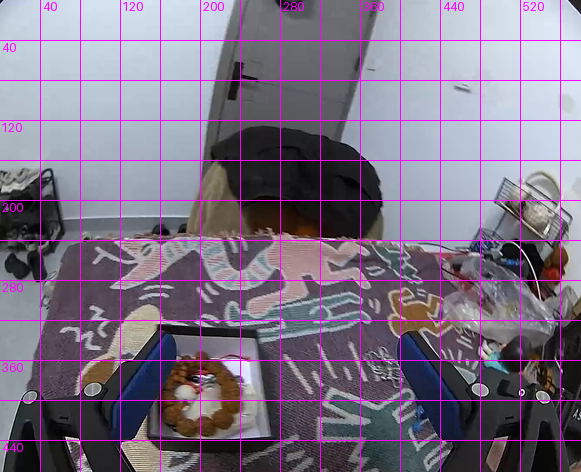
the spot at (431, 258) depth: 0.59 meters
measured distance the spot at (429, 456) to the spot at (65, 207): 2.07 meters
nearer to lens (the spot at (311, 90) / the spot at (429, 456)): the spot at (429, 456)
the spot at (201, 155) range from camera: 1.53 meters
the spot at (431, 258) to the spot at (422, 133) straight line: 0.82 meters
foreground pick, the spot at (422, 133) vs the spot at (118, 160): the spot at (422, 133)
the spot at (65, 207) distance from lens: 1.31 meters
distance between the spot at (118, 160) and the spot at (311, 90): 1.28 meters
